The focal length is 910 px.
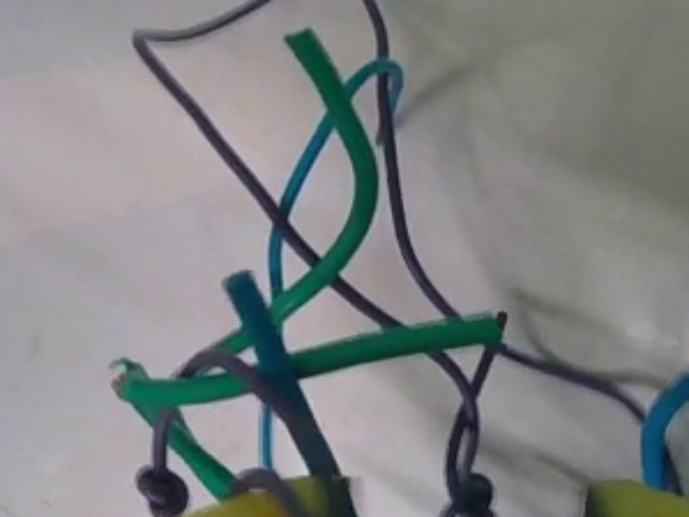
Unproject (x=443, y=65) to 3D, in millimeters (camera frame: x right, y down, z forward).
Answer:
(15, -30, 137)

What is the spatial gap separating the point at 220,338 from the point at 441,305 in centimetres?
6.6

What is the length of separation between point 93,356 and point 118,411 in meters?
0.016

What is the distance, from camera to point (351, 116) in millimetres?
150

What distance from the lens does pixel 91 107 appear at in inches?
8.43

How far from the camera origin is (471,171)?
139mm

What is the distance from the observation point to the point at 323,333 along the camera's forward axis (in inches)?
6.94

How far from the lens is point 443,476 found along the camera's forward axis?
163 millimetres

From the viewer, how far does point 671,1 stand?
10.8cm

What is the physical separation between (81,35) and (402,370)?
108 millimetres

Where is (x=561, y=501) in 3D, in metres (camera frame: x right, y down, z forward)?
(0.035, 0.039, 0.145)

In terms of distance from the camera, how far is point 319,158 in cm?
16.3

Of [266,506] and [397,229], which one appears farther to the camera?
[397,229]

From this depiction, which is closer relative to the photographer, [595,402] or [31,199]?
[595,402]

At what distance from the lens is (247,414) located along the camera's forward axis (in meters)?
0.203

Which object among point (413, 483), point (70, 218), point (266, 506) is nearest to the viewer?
point (266, 506)

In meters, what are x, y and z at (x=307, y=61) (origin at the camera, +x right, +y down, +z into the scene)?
(-0.006, -0.033, 0.153)

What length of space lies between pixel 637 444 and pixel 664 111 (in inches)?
1.97

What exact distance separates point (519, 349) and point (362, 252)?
0.113 ft

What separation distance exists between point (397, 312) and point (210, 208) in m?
0.052

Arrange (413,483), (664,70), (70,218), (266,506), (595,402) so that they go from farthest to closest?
(70,218) → (413,483) → (595,402) → (664,70) → (266,506)

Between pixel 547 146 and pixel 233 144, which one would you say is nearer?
pixel 547 146

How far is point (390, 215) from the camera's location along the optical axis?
155 millimetres
